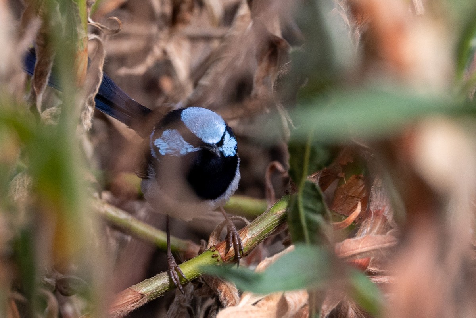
Q1. How wide does the hand have to open to take the green stem at (143,230)? [centimeters]
A1. 0.7

Q2. What gripper opening do I need for the small bird? [centimeters]
A2. 4.6

Q3. Which one is deeper in the image, the curled dry leaf at (92,83) or the small bird?
A3. small bird

Q4. How long would a straight line from the curled dry leaf at (92,83) to the green stem at (143,230) be? [centimeters]
A4. 8.0

